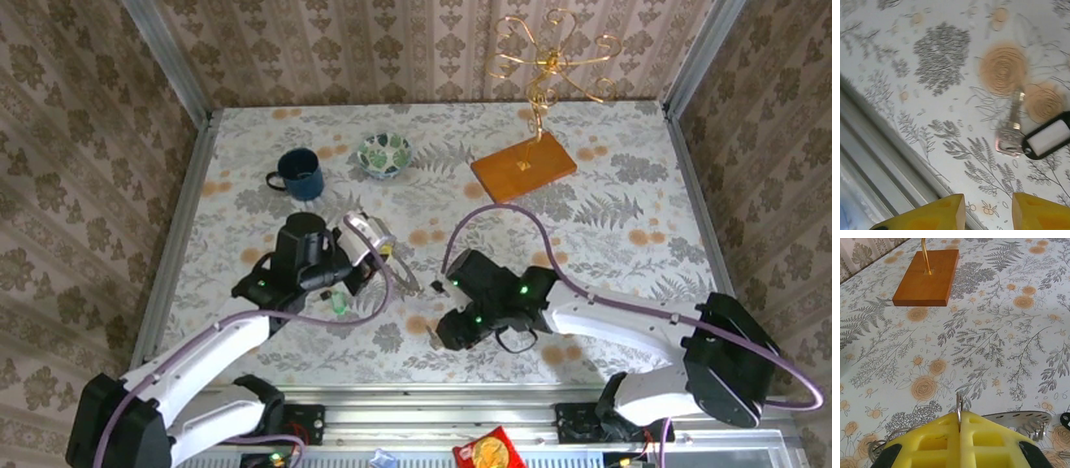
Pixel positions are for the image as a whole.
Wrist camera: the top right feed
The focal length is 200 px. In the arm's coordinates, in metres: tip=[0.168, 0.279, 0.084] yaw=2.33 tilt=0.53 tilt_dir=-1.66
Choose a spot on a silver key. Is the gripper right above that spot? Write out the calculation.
Silver key: at (1010, 130)
Going straight down, the gripper lands at: (1021, 165)
Offset right in the image ~ -0.008 m
Offset up in the image ~ 0.027 m
Image right, in the arm's axes = (cos(yaw), sin(yaw)) = (cos(2.33), sin(2.33)) = (-0.688, 0.725)
Image up, in the arm's axes = (-sin(yaw), cos(yaw)) = (-0.725, -0.688)
Move = offset right * image right + offset up * image up = -0.008 * (-0.688, 0.725) + 0.027 * (-0.725, -0.688) = (-0.014, -0.024) m
New position = tip + move = (0.168, 0.279) + (-0.014, -0.024) = (0.154, 0.255) m
Distance to move = sqrt((-0.014)**2 + (-0.024)**2) = 0.028 m
Lined up (within 0.02 m)? 0.028 >= 0.02, so no
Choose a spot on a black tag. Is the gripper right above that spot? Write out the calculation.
Black tag: at (1052, 135)
Going straight down, the gripper lands at: (1021, 165)
Offset right in the image ~ 0.023 m
Offset up in the image ~ 0.025 m
Image right, in the arm's axes = (cos(yaw), sin(yaw)) = (cos(2.33), sin(2.33)) = (-0.688, 0.725)
Image up, in the arm's axes = (-sin(yaw), cos(yaw)) = (-0.725, -0.688)
Move = offset right * image right + offset up * image up = 0.023 * (-0.688, 0.725) + 0.025 * (-0.725, -0.688) = (-0.034, -0.001) m
New position = tip + move = (0.168, 0.279) + (-0.034, -0.001) = (0.134, 0.278) m
Distance to move = sqrt((-0.034)**2 + (-0.001)**2) = 0.034 m
Lined up (within 0.02 m)? 0.034 >= 0.02, so no
